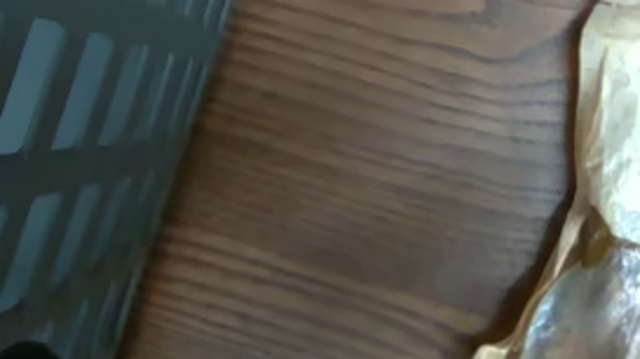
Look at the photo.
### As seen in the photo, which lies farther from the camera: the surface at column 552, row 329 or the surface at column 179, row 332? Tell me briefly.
The surface at column 179, row 332.

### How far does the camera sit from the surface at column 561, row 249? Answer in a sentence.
That's 28.3 cm.

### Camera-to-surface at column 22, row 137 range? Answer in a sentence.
The depth is 17.8 cm.

